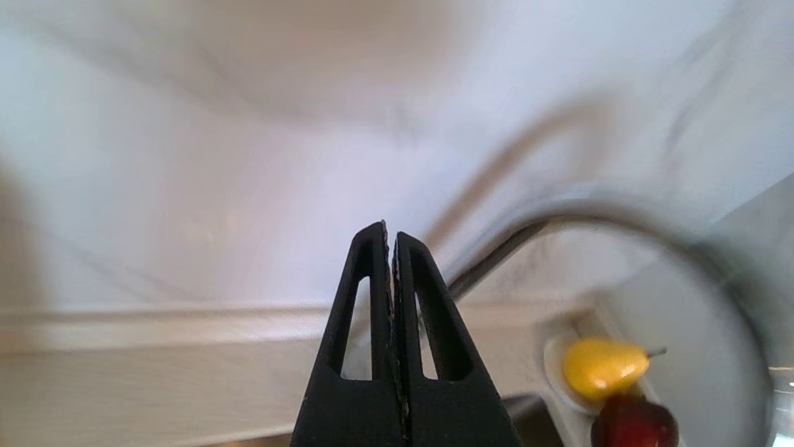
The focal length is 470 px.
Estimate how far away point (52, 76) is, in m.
0.20
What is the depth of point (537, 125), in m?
0.31
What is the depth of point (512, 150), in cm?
33.0
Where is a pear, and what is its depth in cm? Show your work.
Location: (604, 368)
Edge pixels: (606, 398), (616, 342)
Apparent size = √((616 - 606)² + (398 - 342)²) = 57 px
Real size ≈ 6.9 cm
Depth = focal length · real size / apparent size = 470 · 6.9 / 57 = 56.9 cm
